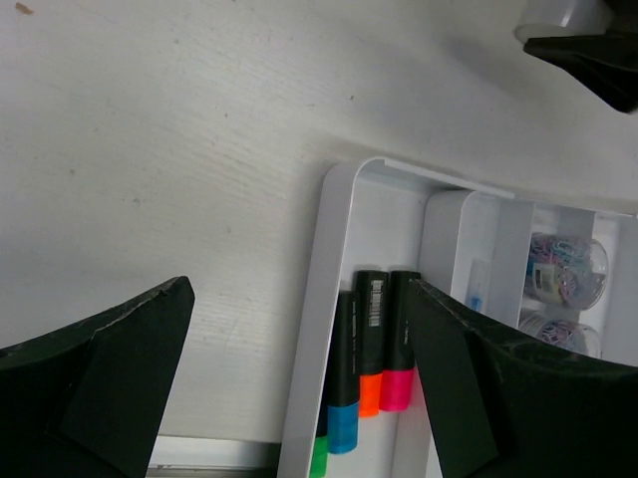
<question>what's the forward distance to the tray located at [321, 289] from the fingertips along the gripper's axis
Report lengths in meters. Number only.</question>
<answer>0.050</answer>
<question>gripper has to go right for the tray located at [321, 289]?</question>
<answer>Yes.</answer>
